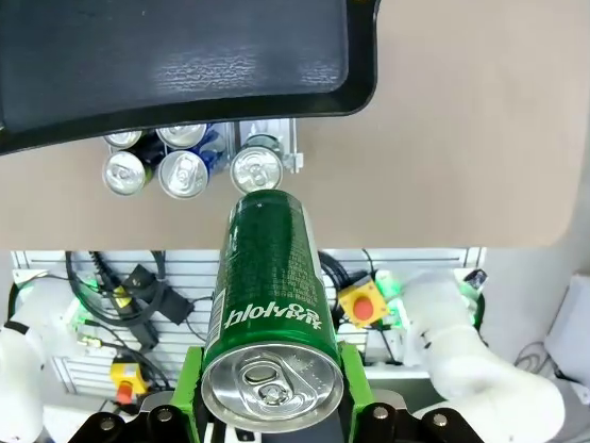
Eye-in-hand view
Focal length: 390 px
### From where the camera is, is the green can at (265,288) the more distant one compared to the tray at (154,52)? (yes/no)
No

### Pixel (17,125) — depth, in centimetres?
Depth: 32 centimetres.

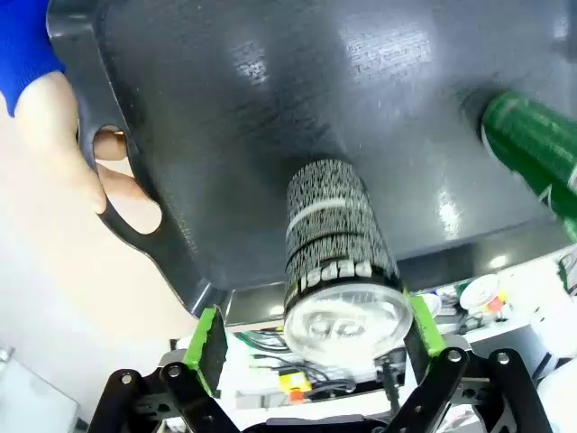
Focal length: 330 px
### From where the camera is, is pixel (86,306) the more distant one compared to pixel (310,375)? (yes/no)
No

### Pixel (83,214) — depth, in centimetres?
Depth: 42 centimetres.

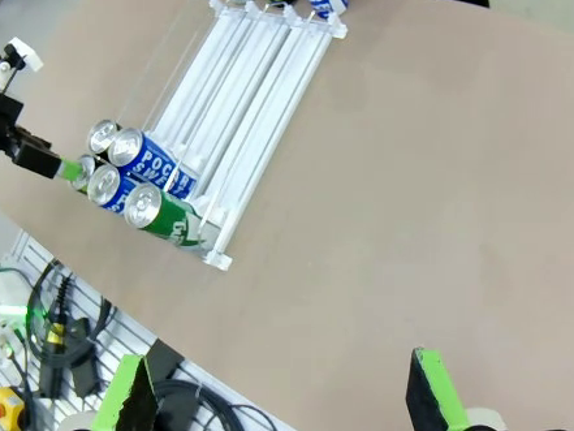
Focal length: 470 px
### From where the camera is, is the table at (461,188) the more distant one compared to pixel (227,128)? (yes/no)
No

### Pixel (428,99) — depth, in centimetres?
Depth: 56 centimetres.

